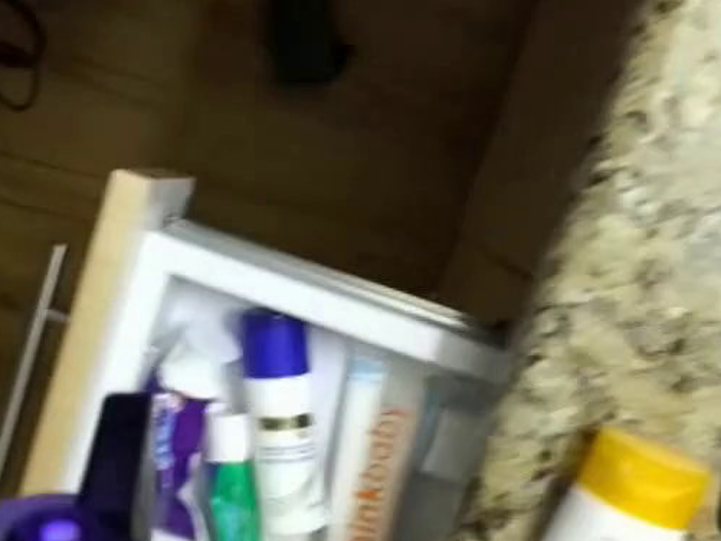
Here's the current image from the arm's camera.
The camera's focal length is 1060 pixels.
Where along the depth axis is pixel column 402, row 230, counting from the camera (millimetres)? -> 1290mm
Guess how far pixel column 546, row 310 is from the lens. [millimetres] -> 448mm
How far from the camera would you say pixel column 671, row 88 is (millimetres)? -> 439mm
